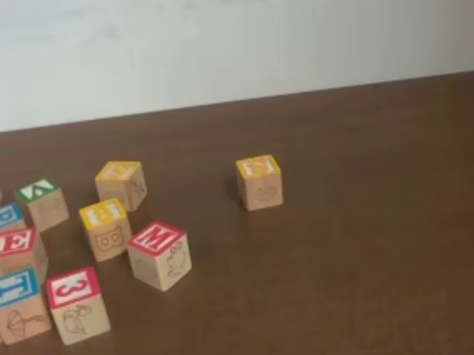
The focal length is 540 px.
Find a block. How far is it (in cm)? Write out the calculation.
Pixel: (77, 309)
Opposite edges: (67, 274), (86, 336)
Size in pixels = sqrt((86 - 67)**2 + (336 - 274)**2) = 65 px
Real size ~ 4.0 cm
Depth = focal length * real size / size in pixels = 540 * 4.0 / 65 = 33.2 cm
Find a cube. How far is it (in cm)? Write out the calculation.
Pixel: (19, 310)
Opposite edges: (7, 275), (27, 337)
Size in pixels = sqrt((27 - 7)**2 + (337 - 275)**2) = 65 px
Real size ~ 4.1 cm
Depth = focal length * real size / size in pixels = 540 * 4.1 / 65 = 34.1 cm
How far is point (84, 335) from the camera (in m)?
0.334
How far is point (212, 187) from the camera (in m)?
0.475
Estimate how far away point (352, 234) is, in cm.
39.5
